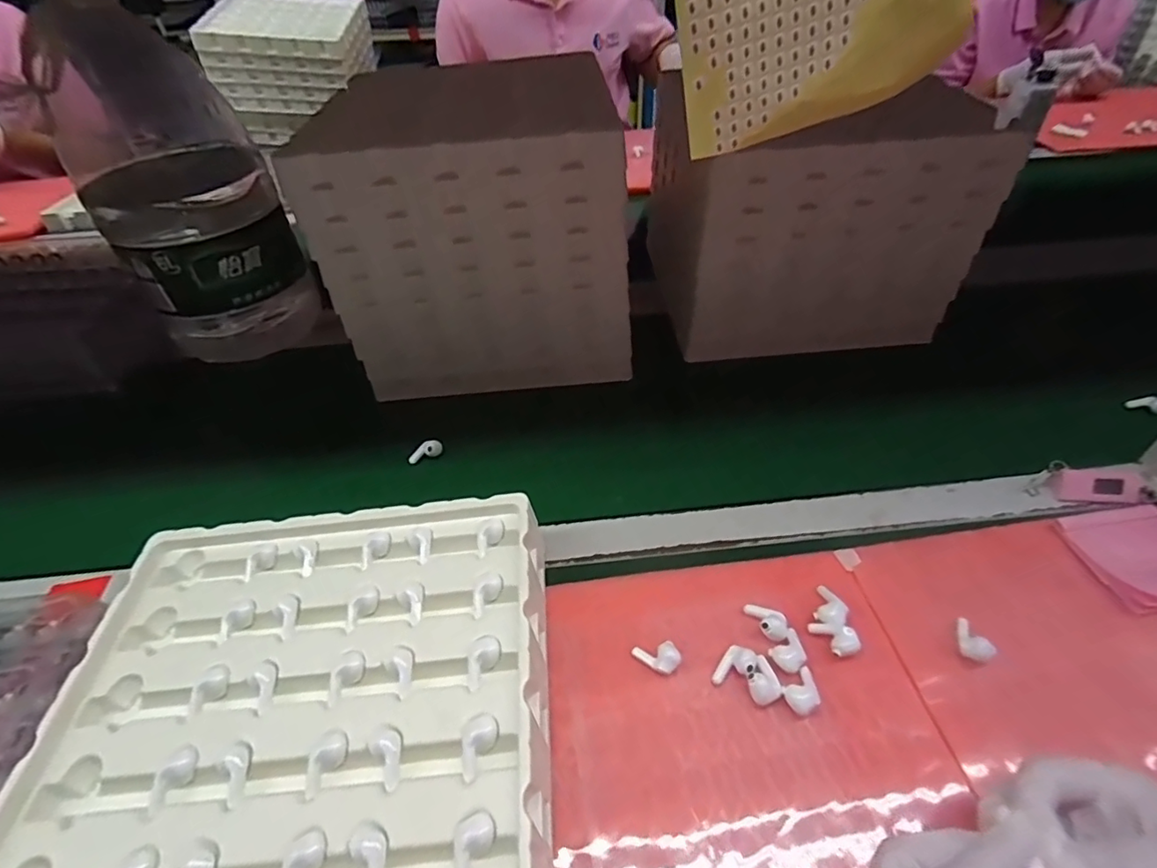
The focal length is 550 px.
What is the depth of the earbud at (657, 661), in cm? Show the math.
Opposite edges: (631, 655), (681, 655)
Physical size ≈ 3.2 cm
Apparent size = 681 - 631 = 50 px
Depth = focal length × physical size / apparent size = 550 × 3.2 / 50 = 35.2 cm
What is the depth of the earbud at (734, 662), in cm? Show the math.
Opposite edges: (742, 646), (715, 685)
Physical size ≈ 3.0 cm
Apparent size = √((742 - 715)² + (685 - 646)²) = 47 px
Depth = focal length × physical size / apparent size = 550 × 3.0 / 47 = 35.1 cm
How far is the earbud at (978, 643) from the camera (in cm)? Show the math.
Opposite edges: (956, 620), (995, 656)
Physical size ≈ 3.4 cm
Apparent size = √((995 - 956)² + (656 - 620)²) = 53 px
Depth = focal length × physical size / apparent size = 550 × 3.4 / 53 = 35.3 cm
